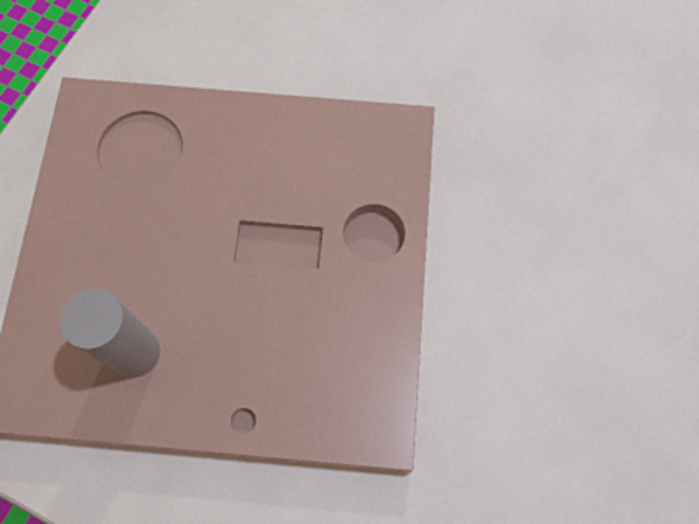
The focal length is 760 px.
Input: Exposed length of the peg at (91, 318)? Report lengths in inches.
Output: 3 inches
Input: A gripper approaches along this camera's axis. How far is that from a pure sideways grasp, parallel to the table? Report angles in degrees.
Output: 71 degrees
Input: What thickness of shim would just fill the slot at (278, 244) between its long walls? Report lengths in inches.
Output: 1 inch
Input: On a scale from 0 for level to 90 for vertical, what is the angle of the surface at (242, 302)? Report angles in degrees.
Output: 0 degrees
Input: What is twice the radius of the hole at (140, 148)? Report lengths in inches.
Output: 2 inches
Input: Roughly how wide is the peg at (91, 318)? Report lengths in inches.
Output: 1 inch
